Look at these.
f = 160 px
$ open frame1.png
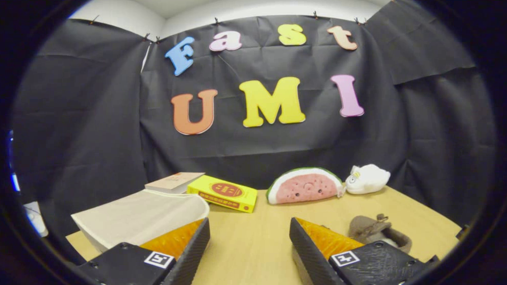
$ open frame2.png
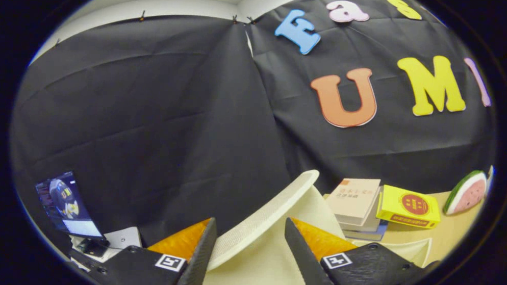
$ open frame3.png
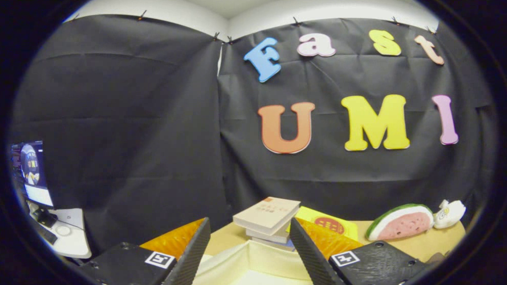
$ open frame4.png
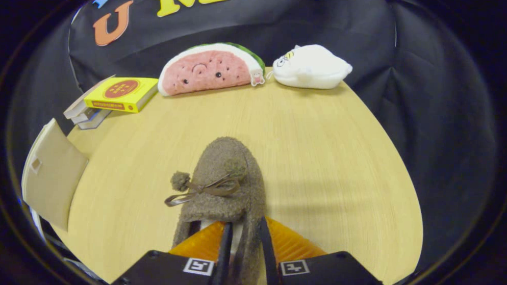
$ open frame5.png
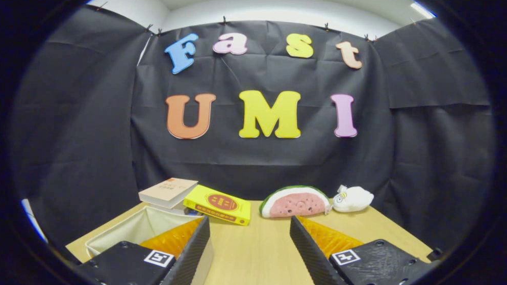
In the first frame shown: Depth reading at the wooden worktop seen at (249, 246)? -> From where the picture was taken, the wooden worktop seen at (249, 246) is about 31 cm away.
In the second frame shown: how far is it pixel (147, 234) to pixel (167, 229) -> The distance from pixel (147, 234) to pixel (167, 229) is 14 cm.
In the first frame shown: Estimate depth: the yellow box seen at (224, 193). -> The yellow box seen at (224, 193) lies at roughly 57 cm from the camera.
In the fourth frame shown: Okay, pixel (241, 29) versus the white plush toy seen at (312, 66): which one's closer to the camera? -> Checking pixel (241, 29) against the white plush toy seen at (312, 66), the one with less depth is the white plush toy seen at (312, 66).
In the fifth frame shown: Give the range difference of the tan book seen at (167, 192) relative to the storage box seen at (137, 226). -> Behind the storage box seen at (137, 226), at a greater camera distance, sits the tan book seen at (167, 192), by 29 cm.
